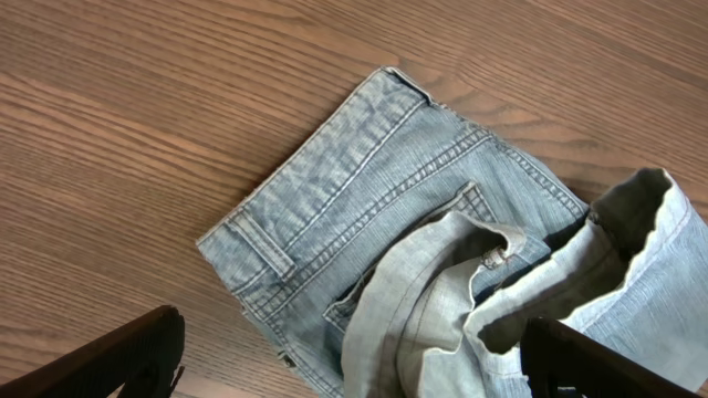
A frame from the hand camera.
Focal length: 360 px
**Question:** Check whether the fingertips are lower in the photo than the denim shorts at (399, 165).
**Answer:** Yes.

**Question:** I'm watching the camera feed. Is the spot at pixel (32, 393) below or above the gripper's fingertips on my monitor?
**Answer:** The spot at pixel (32, 393) appears below the gripper's fingertips in the picture.

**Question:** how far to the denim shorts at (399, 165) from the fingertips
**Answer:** Close to 14.5 cm.

